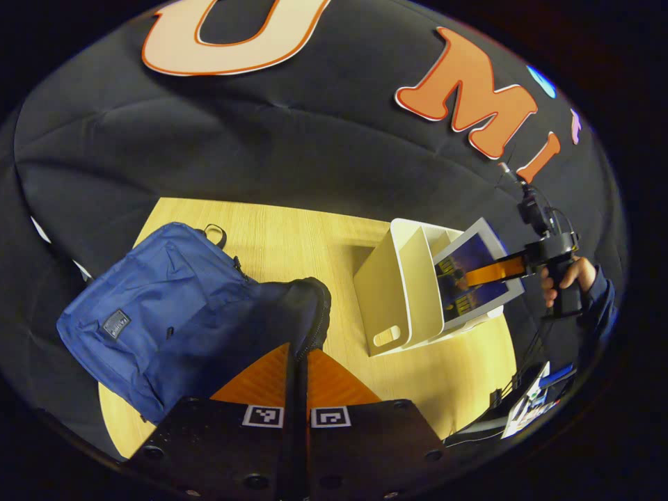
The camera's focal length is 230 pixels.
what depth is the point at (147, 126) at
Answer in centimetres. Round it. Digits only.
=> 24
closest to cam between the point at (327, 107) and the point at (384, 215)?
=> point at (327, 107)
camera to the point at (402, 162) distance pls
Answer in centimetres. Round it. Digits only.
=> 46
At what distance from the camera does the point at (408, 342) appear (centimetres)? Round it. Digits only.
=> 33
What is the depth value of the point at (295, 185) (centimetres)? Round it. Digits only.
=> 51
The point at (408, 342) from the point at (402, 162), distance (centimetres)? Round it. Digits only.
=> 42
